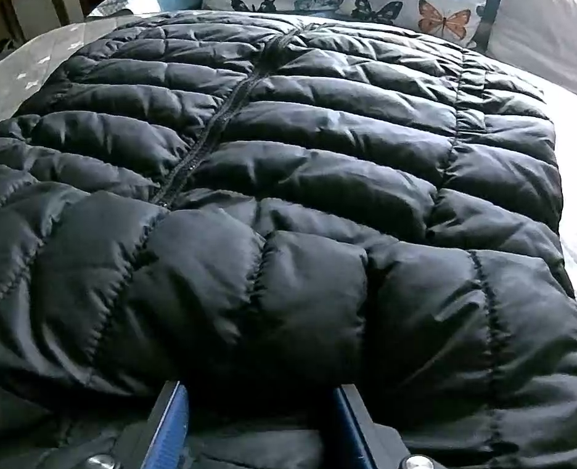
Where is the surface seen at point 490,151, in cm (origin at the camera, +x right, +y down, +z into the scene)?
(11.6, -5.1, 19.4)

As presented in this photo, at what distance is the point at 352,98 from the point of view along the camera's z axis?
23.3 centimetres

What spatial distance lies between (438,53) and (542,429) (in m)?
0.307

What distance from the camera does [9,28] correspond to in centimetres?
207.6

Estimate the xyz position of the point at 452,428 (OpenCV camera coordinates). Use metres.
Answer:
(0.054, 0.060, 0.102)

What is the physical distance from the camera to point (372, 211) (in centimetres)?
17.4

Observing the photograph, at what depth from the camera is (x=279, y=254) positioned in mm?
133

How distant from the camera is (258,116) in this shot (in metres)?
0.227

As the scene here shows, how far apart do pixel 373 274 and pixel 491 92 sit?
0.207 metres

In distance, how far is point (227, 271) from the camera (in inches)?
4.93

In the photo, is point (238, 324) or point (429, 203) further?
point (429, 203)

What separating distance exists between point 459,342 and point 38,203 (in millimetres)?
178

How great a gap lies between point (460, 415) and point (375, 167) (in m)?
0.125

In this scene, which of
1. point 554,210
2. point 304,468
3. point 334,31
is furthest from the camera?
point 334,31

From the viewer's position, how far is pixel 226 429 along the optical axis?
0.373 ft

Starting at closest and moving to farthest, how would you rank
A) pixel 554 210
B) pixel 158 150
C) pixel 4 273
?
pixel 4 273
pixel 554 210
pixel 158 150

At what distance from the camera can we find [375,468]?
0.234ft

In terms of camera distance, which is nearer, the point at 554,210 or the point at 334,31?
the point at 554,210

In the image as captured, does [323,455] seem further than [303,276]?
No

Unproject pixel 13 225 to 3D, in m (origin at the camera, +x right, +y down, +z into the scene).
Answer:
(-0.117, -0.008, 0.133)

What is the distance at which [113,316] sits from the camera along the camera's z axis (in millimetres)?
118

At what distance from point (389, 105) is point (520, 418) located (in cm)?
19.2

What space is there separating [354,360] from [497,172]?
0.138 m
